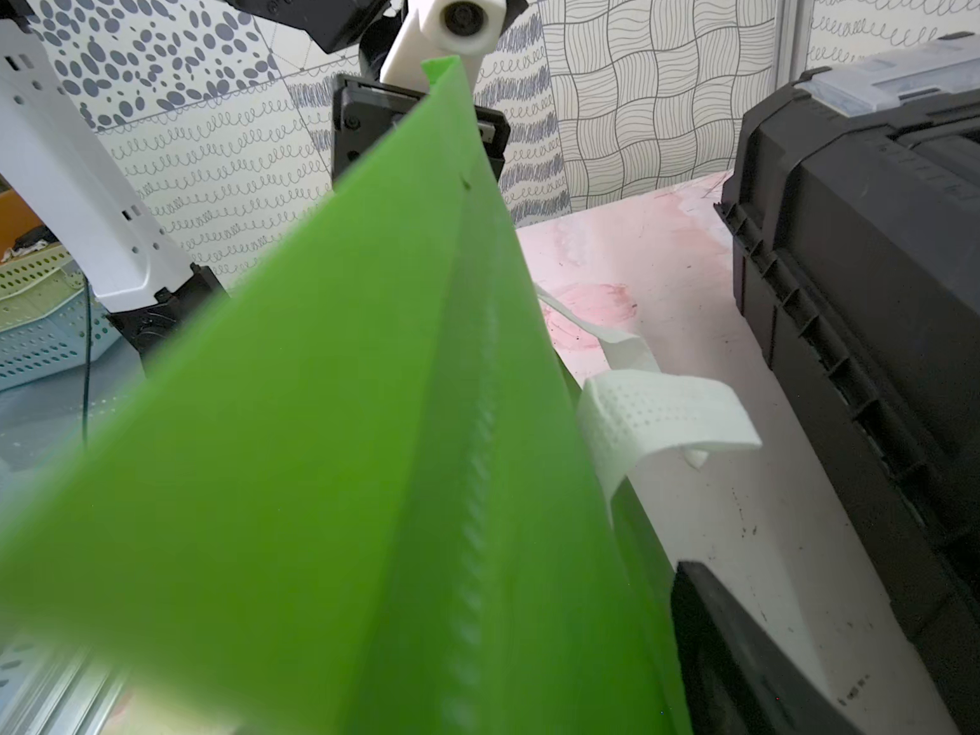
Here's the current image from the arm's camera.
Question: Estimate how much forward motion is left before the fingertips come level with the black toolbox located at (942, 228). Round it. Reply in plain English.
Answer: Measured along the approach axis, the fingertips are short of the black toolbox located at (942, 228) by 11 centimetres.

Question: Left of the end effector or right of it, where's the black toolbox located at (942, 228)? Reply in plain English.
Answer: In the photo, the black toolbox located at (942, 228) is found to the right of the gripper.

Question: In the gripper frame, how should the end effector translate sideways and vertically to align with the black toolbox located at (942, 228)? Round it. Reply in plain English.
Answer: In the gripper's own frame, pointing the fingers straight at the black toolbox located at (942, 228) calls for a shift of 16 centimetres right and 5 centimetres up.

